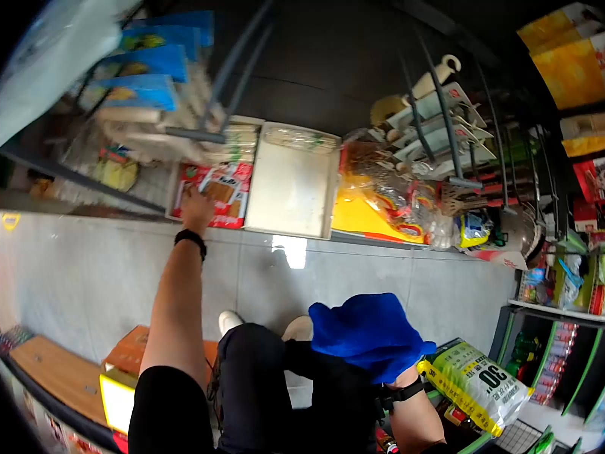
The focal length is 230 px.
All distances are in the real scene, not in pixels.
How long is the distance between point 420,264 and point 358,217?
473 millimetres

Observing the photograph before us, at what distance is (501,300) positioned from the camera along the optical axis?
44.77 inches

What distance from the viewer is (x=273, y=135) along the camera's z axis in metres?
0.677

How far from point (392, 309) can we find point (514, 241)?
78.3 cm

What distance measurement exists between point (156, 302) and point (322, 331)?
241 millimetres

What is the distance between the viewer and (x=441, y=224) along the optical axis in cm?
76.9

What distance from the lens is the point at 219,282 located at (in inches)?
32.42

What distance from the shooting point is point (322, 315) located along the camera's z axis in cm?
33.3

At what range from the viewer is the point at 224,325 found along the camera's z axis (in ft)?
2.504

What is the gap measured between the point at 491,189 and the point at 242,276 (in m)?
0.833

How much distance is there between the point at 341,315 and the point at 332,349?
0.060m

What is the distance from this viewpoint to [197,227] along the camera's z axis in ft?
1.490

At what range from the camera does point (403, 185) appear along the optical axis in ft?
2.232

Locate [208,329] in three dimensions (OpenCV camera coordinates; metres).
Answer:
(-0.365, 0.390, 0.781)

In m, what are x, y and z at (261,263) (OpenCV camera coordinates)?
(-0.156, 0.139, 0.876)

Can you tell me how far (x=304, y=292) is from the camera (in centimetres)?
91.1

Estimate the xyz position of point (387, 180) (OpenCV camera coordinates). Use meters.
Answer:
(0.265, -0.145, 0.685)

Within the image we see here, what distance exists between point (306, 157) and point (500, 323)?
168.8cm
